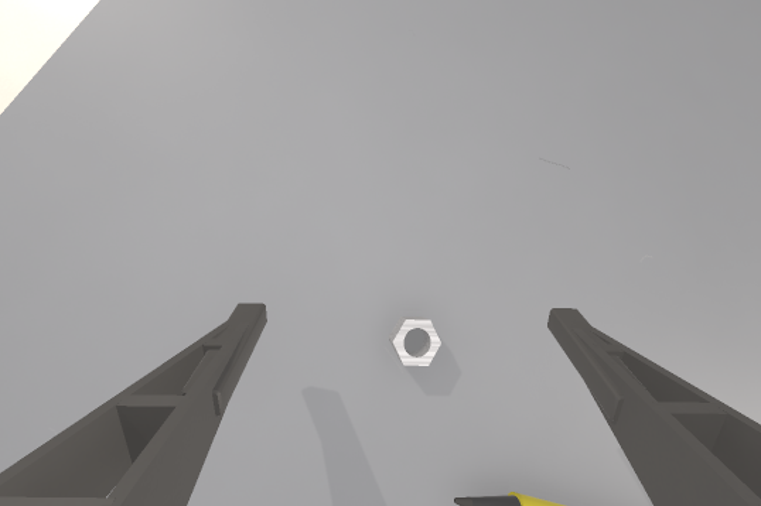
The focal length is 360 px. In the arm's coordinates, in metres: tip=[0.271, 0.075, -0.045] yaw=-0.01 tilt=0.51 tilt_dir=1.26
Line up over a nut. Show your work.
Nut: pixel (426, 346)
Where the gripper would land: (391, 305)
Error right in the image ≈ 0.012 m
Error up in the image ≈ -0.015 m
Image right, in the arm's axes = (cos(yaw), sin(yaw)) = (cos(-0.01), sin(-0.01)) = (1.000, -0.010)
Image up, in the arm's axes = (-sin(yaw), cos(yaw)) = (0.010, 1.000)
Move = error right × image right + error up × image up = 0.012 × (1.000, -0.010) + (-0.015) × (0.010, 1.000) = (0.012, -0.015) m
New position = tip + move = (0.271, 0.075) + (0.012, -0.015) = (0.283, 0.060) m
Distance to move = √(0.012² + (-0.015)²) = 0.019 m
Lined up already (within 0.02 m)? 0.019 < 0.02, so yes
